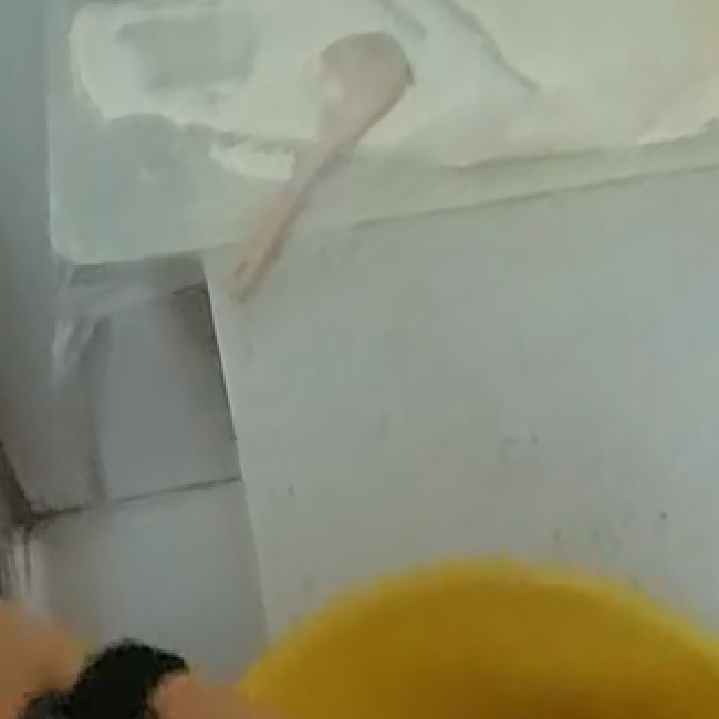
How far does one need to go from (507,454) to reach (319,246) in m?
0.183

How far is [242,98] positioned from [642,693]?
1.807ft

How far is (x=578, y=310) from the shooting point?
728mm

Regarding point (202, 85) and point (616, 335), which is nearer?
point (616, 335)

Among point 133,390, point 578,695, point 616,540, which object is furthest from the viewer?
point 133,390

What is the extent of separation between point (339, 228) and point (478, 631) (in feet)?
1.140

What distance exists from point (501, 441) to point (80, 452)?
0.930 meters

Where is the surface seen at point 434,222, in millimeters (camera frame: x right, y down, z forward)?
(47, -86, 766)

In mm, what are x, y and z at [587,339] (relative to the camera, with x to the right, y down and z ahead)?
(131, -12, 716)

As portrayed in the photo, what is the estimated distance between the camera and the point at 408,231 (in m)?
0.764

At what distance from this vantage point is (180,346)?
1437mm

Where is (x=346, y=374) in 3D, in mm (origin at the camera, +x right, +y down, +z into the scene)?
(-8, 9, 707)

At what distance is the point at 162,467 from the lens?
1.571 m

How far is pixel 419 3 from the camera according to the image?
957mm

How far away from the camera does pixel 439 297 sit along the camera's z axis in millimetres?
733

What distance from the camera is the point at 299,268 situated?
75.4 cm

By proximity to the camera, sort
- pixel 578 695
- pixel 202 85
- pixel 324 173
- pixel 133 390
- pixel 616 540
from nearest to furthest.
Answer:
pixel 578 695
pixel 616 540
pixel 324 173
pixel 202 85
pixel 133 390

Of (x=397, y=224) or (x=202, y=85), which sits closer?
(x=397, y=224)

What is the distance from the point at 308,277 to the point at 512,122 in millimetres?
170

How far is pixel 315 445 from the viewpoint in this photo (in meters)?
0.679

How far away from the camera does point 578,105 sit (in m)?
0.795

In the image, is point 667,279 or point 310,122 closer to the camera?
point 667,279

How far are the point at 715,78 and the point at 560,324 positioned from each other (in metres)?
0.261
